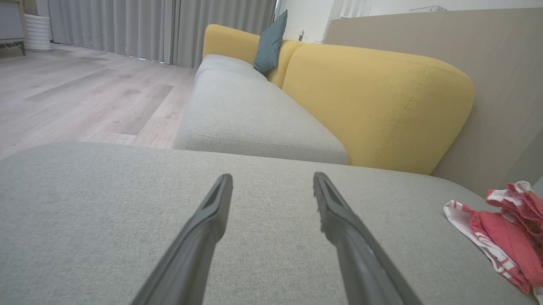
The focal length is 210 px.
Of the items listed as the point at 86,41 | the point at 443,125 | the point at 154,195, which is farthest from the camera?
the point at 86,41

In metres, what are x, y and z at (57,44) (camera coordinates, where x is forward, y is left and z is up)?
(2.665, 2.948, 1.625)

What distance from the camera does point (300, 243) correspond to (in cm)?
24.5

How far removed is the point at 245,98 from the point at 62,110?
113.0 cm

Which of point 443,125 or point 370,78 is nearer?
point 443,125

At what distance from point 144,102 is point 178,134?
1.217 meters

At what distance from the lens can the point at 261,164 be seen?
1.322 feet

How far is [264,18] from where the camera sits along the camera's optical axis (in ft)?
10.490

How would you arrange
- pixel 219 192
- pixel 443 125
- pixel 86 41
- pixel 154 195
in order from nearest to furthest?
pixel 219 192 → pixel 154 195 → pixel 443 125 → pixel 86 41

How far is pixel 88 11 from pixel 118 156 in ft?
12.429

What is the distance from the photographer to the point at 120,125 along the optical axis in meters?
1.154

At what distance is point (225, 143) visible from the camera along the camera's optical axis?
0.561 metres

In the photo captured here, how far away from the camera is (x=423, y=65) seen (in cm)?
58.4

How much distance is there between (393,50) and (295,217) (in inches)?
44.29

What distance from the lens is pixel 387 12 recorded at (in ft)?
4.517

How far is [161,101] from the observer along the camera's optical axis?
5.345ft

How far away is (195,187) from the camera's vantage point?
0.958 ft

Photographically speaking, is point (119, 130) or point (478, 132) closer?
point (478, 132)

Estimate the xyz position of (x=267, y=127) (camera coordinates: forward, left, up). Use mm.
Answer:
(643, 12, 106)

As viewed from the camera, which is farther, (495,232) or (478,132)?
(478,132)

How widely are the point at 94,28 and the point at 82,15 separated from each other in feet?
0.620

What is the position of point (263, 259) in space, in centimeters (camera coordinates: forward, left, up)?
(21.6, 0.9, -10.3)

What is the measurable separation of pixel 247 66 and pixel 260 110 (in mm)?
1446
